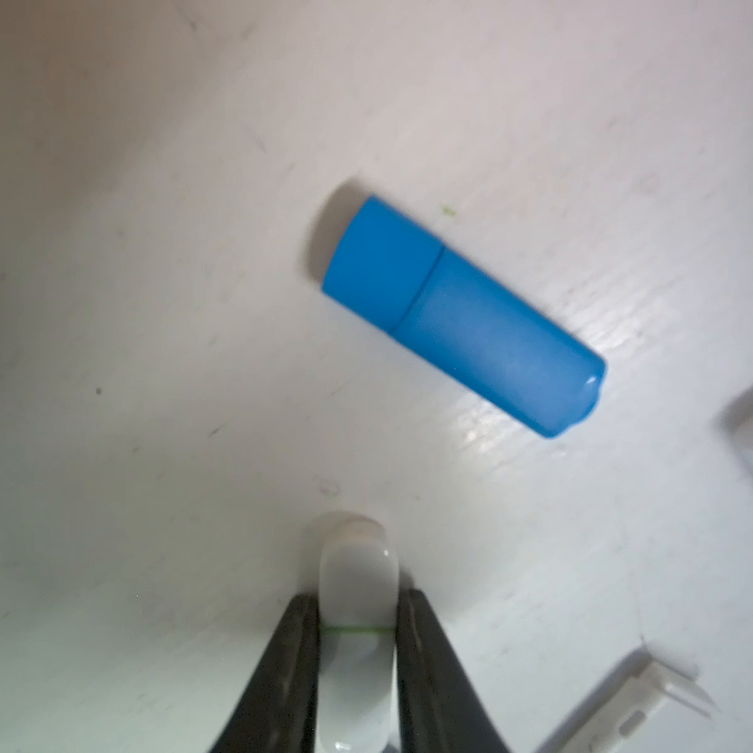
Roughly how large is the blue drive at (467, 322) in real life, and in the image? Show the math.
True size ~ 4.9 cm
Edges: (341, 239), (593, 406)
Apparent size = sqrt((593 - 341)**2 + (406 - 239)**2) = 302 px
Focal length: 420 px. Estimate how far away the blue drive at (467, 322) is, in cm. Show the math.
Depth = focal length * true size / apparent size = 420 * 4.9 / 302 = 6.8 cm
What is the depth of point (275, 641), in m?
0.077
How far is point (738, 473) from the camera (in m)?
0.083
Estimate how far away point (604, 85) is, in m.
0.062
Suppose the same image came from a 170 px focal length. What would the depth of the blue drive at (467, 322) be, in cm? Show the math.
Depth = focal length * true size / apparent size = 170 * 4.9 / 302 = 2.8 cm
